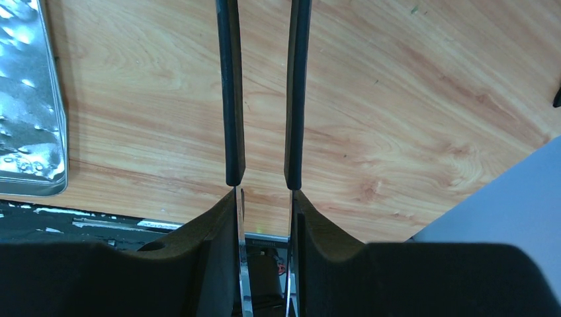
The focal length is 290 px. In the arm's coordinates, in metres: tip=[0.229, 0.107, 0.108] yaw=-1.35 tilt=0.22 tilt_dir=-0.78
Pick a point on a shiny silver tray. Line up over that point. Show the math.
Shiny silver tray: pixel (34, 154)
Spot straight below the gripper: (248, 100)
Error right in the image ≈ -0.164 m
Error up in the image ≈ -0.029 m
Image right, in the arm's axes = (cos(yaw), sin(yaw)) = (cos(-1.35), sin(-1.35)) = (0.219, -0.976)
Image up, in the arm's axes = (-sin(yaw), cos(yaw)) = (0.976, 0.219)
Move = error right * image right + error up * image up = -0.164 * (0.219, -0.976) + (-0.029) * (0.976, 0.219) = (-0.064, 0.154) m
New position = tip + move = (0.229, 0.107) + (-0.064, 0.154) = (0.165, 0.261) m
Distance to move = sqrt((-0.064)^2 + 0.154^2) = 0.167 m
Lined up already (within 0.02 m)? 0.167 >= 0.02, so no
